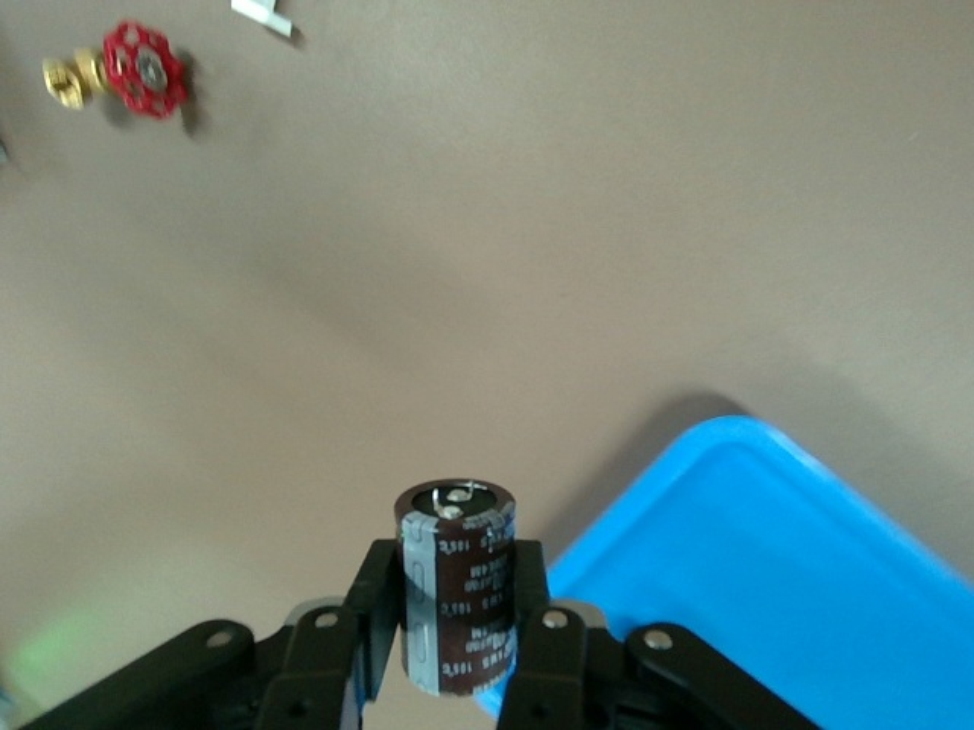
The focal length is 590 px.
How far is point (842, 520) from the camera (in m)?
0.345
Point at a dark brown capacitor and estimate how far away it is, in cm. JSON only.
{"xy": [458, 607], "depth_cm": 13.7}
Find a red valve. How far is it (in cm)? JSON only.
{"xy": [143, 67], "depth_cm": 34.2}
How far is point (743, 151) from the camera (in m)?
0.317
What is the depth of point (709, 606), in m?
0.375
